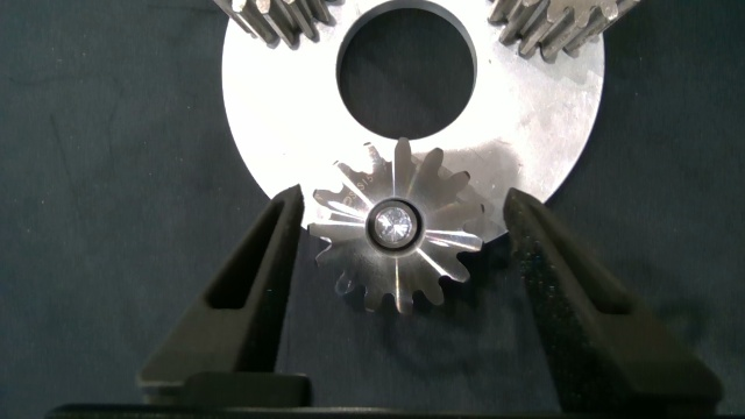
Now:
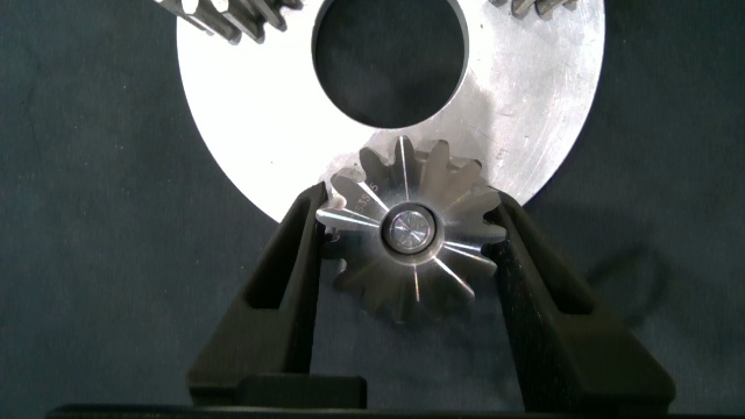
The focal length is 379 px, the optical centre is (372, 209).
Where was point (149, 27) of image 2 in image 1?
[203, 60]
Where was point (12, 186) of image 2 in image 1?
[79, 196]
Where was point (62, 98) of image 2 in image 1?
[127, 120]
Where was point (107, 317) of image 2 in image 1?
[147, 317]
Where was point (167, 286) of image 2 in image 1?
[201, 289]
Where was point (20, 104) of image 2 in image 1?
[94, 126]
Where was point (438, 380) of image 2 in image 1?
[458, 393]
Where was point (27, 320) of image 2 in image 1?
[78, 318]
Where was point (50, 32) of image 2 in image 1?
[124, 67]
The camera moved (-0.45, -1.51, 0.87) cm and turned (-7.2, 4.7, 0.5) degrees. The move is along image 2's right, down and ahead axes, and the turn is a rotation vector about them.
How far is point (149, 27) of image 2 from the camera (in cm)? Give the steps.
In image 1: (203, 60)
Lens distortion: small
Corrected for the turn = (203, 60) rotated by (7.2, -4.7, -0.5) degrees = (150, -4)
Shift in y = -4 − 27 = -31 px
Pixels from centre = -4 − 209 = -213 px
Depth = (focal length × move down − pixels from centre × move ahead) / shift = (379 × (-1.51) − (-213) × 0.87) / (-31) = (-572.29 − (-185.31)) / (-31) = -386.98 / (-31) = 12.5 cm
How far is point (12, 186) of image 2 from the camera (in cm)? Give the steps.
In image 1: (79, 196)
Lens distortion: small
Corrected for the turn = (79, 196) rotated by (7.2, -4.7, -0.5) degrees = (21, 148)
Shift in y = 148 − 186 = -38 px
Pixels from centre = 148 − 209 = -61 px
Depth = (focal length × move down − pixels from centre × move ahead) / shift = (379 × (-1.51) − (-61) × 0.87) / (-38) = (-572.29 − (-53.07)) / (-38) = -519.22 / (-38) = 13.7 cm
